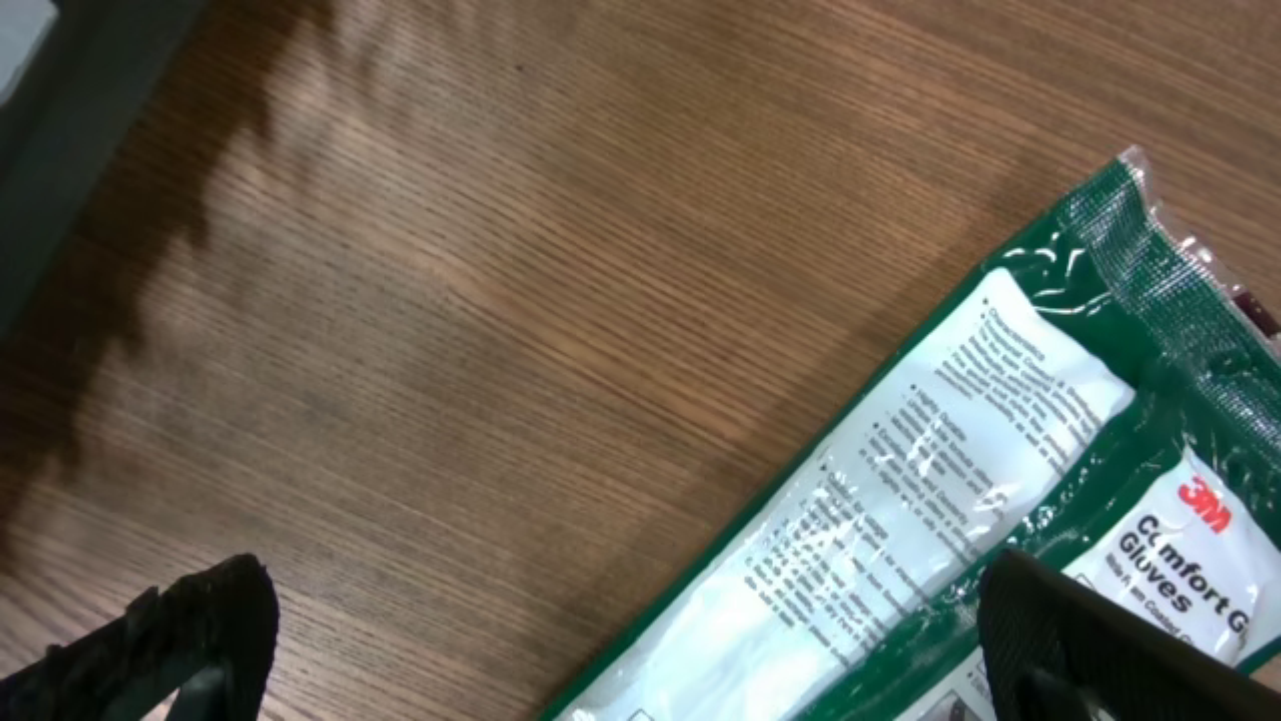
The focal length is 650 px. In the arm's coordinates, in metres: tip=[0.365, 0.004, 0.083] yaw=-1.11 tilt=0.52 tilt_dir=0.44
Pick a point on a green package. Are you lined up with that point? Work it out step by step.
Green package: at (1055, 431)
Spot straight below the gripper: (632, 499)
Gap right in the image ~ 0.116 m
Gap up in the image ~ 0.022 m
Image right, in the arm's axes = (cos(yaw), sin(yaw)) = (cos(-1.11), sin(-1.11)) = (0.445, -0.896)
Image up, in the arm's axes = (-sin(yaw), cos(yaw)) = (0.896, 0.445)
Move = gap right * image right + gap up * image up = 0.116 * (0.445, -0.896) + 0.022 * (0.896, 0.445) = (0.071, -0.094) m
New position = tip + move = (0.365, 0.004) + (0.071, -0.094) = (0.436, -0.090) m
Length of the move = sqrt(0.071**2 + (-0.094)**2) = 0.118 m
Lined up (within 0.02 m)? 0.118 >= 0.02, so no
